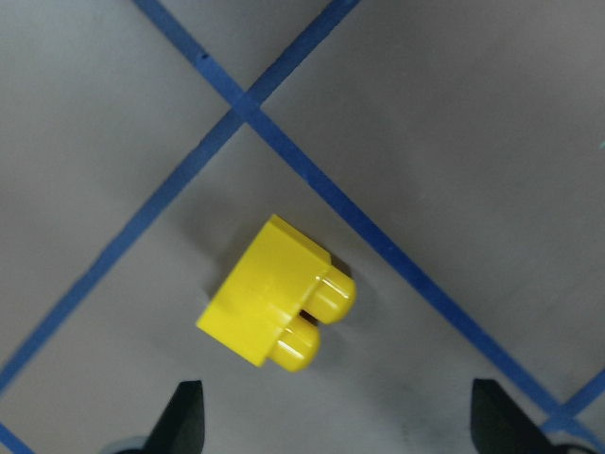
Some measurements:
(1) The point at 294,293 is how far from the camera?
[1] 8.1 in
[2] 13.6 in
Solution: 1
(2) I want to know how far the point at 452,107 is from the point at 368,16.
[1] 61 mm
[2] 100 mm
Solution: 1
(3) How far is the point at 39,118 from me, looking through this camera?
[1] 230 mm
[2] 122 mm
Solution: 1
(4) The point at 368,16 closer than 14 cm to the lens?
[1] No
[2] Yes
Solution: 1
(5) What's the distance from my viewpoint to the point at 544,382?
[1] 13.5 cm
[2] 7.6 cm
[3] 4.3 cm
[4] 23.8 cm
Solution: 4
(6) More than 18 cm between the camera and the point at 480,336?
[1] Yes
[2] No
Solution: 1
